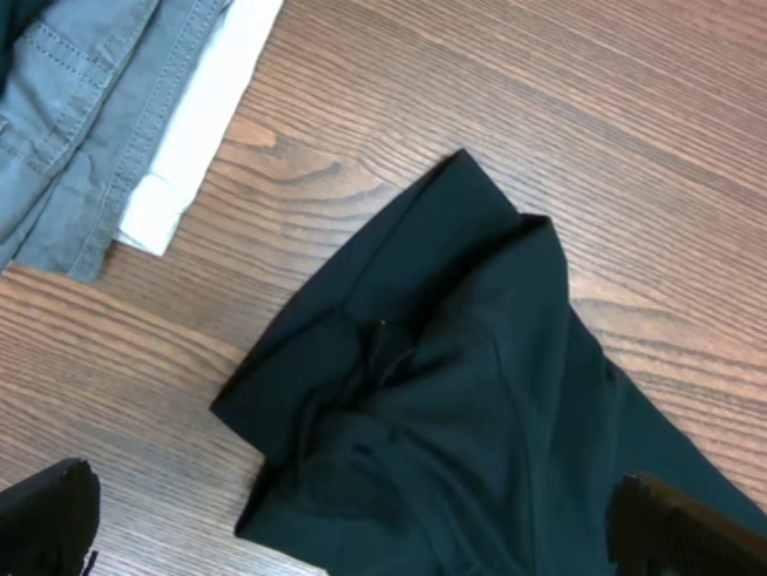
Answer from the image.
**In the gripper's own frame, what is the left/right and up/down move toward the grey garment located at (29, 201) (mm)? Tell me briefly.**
147 mm left and 6 mm up in the gripper's frame.

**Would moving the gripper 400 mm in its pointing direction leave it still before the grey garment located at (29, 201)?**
nope

